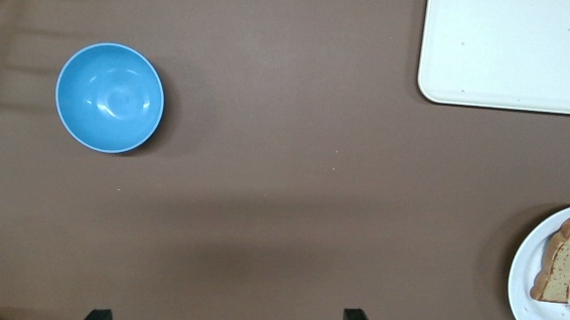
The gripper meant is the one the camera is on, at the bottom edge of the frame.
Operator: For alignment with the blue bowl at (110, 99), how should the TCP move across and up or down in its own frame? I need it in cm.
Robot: It's 19 cm left and 13 cm up in the gripper's frame.
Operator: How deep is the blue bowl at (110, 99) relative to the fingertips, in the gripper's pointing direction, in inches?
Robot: The blue bowl at (110, 99) is 15 in ahead.
